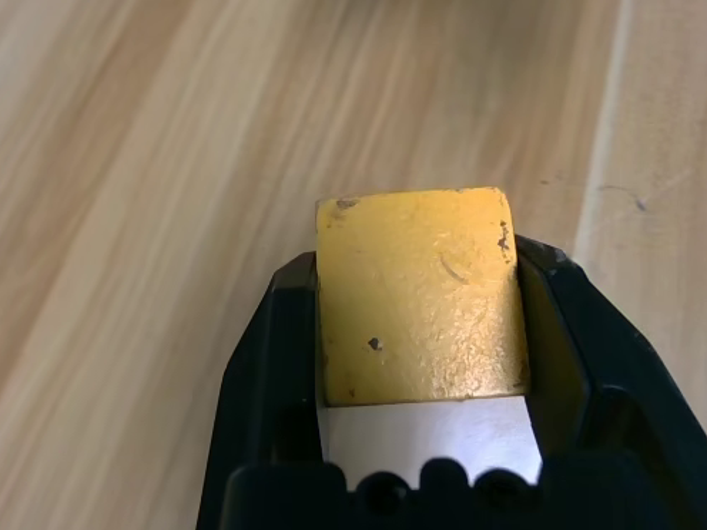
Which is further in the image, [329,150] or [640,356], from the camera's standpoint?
[329,150]

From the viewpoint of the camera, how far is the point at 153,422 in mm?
227

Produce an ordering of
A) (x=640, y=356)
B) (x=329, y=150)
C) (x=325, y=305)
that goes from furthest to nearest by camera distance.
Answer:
(x=329, y=150) → (x=325, y=305) → (x=640, y=356)

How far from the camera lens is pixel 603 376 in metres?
0.084

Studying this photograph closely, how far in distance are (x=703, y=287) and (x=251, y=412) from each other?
0.236m

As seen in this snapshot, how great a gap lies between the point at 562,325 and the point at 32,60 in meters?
0.289

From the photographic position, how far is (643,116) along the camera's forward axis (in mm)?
272

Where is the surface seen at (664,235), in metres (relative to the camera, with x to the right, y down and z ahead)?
(0.140, -0.013, 0.256)

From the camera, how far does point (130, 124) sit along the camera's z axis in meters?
0.266

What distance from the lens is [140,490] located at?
0.719 ft

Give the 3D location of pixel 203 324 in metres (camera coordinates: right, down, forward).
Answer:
(-0.064, 0.025, 0.240)

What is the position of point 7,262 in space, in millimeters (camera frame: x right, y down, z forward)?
(-153, -1, 244)

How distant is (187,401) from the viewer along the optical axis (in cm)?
23.1

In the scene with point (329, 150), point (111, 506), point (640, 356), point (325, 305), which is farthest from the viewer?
point (329, 150)

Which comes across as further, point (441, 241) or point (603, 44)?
point (603, 44)

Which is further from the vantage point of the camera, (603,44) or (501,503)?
(603,44)

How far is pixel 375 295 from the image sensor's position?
0.112 meters

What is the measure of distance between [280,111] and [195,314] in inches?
4.14

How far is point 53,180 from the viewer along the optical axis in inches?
10.10

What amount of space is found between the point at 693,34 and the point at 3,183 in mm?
346

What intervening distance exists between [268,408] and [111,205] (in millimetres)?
202

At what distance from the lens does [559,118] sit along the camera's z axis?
271mm
